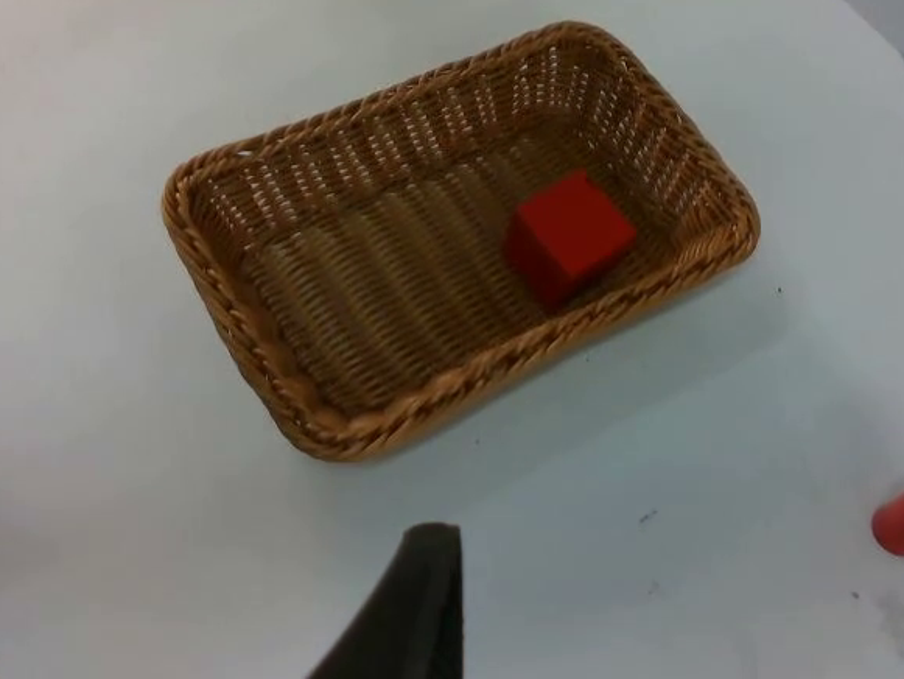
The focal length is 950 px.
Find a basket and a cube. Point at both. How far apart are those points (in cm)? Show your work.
Basket: at (224, 265), depth ≈ 49.7 cm
Cube: at (568, 237), depth ≈ 50.9 cm
Difference across the image ≈ 18.2 cm
Depth difference = 50.9 - 49.7 = 1.2 cm
Total distance = √(difference across the image² + depth difference²) = √(18.2² + 1.2²) = 18.2 cm
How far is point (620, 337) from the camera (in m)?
0.561
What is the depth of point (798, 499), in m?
0.523
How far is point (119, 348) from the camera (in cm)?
52.1
